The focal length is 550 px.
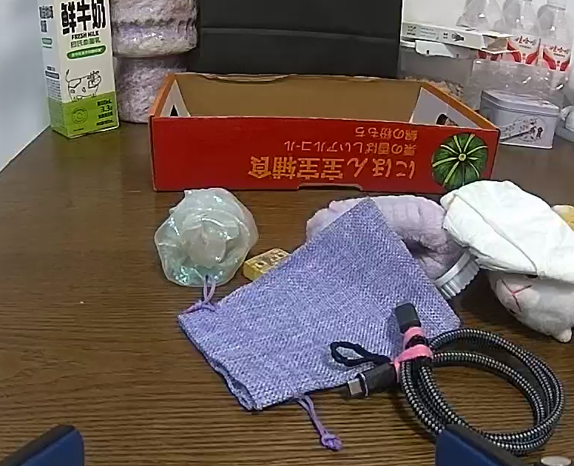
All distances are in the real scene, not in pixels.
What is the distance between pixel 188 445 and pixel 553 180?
1.766ft

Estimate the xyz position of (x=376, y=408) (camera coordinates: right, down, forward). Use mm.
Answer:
(45, 86, 261)

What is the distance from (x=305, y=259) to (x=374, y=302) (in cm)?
4.8

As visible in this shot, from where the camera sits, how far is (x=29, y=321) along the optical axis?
311mm

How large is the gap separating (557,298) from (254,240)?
196mm

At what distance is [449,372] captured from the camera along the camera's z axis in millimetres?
287

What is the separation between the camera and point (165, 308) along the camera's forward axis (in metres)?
0.331

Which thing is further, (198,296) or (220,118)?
(220,118)

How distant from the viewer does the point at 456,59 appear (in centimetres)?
69.3

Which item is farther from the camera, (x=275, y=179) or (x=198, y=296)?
(x=275, y=179)

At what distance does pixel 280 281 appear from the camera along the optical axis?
332 mm

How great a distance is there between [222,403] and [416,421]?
0.096 m

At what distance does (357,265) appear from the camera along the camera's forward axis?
0.325 meters

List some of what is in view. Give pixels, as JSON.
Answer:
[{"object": "cable", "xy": [482, 389]}]

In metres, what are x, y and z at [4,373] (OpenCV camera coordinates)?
(-0.154, 0.074, 0.266)

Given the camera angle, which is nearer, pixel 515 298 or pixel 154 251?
pixel 515 298

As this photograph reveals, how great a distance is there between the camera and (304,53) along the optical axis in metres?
0.677

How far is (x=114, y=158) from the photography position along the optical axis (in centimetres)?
57.9
